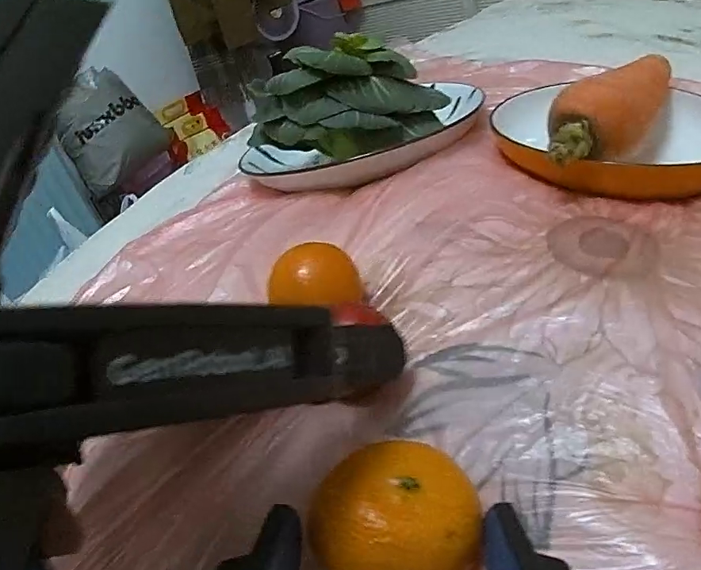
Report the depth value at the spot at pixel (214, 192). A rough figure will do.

381 millimetres

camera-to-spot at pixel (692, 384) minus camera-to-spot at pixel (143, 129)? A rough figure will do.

-1227 millimetres

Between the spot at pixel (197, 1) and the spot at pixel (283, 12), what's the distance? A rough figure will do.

354 millimetres

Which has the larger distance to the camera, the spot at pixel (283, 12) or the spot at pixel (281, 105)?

the spot at pixel (283, 12)

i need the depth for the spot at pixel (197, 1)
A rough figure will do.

1372 millimetres

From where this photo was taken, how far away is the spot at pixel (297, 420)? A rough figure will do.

162 millimetres

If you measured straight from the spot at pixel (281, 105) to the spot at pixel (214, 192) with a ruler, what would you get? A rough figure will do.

105 millimetres

